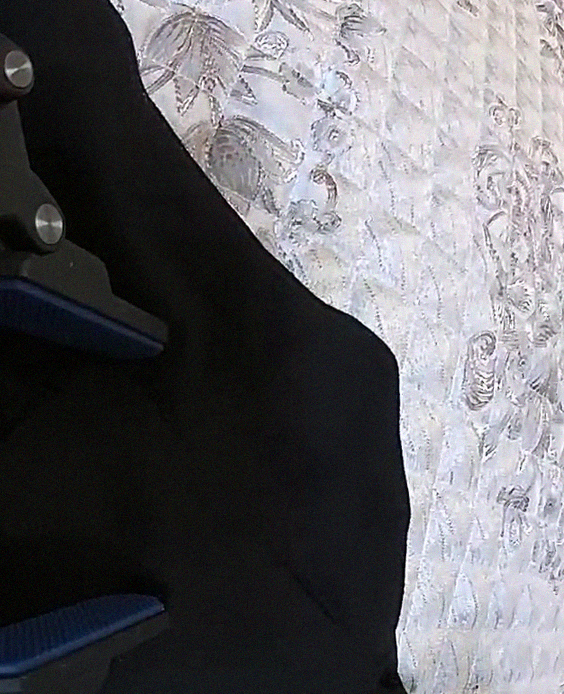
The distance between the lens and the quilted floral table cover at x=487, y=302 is 9.0 in.
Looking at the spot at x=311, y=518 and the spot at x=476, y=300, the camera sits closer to the spot at x=311, y=518.
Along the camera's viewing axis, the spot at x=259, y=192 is 6.3 in out.
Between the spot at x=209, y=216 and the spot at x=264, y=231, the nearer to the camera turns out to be the spot at x=209, y=216.
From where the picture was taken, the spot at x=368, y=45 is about 7.9 in away.
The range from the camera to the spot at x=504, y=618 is 8.9 in.
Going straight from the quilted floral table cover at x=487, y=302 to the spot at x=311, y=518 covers 5.4 in.
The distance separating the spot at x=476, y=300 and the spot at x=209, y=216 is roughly 5.2 in.
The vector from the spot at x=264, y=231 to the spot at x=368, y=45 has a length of 4.2 in.
